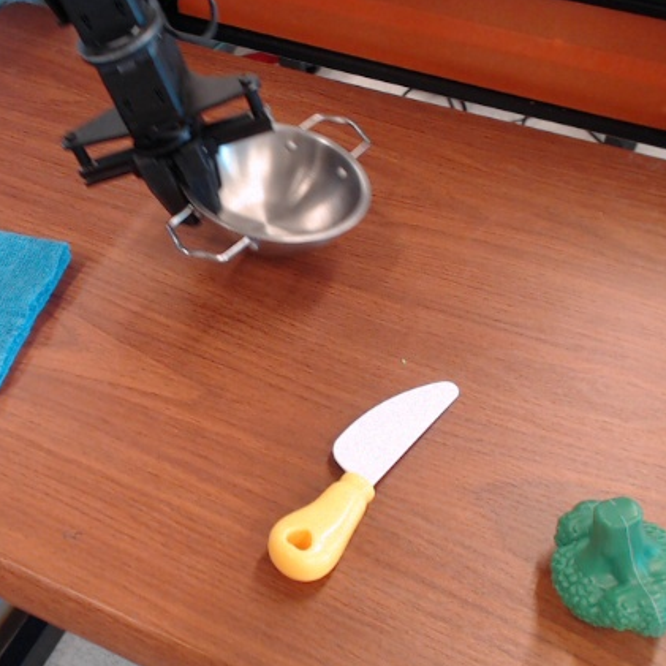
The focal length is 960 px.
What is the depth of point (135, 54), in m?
0.419
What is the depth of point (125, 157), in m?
0.478
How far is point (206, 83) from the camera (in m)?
0.462
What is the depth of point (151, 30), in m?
0.420
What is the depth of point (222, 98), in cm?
44.9
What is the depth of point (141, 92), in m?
0.442
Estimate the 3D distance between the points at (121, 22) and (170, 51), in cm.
4.1
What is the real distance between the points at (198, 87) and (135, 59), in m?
0.043
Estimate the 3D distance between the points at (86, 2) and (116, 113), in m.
0.073
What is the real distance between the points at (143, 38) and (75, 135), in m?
0.075
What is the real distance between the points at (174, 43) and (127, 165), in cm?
6.3
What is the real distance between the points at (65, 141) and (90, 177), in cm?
2.3
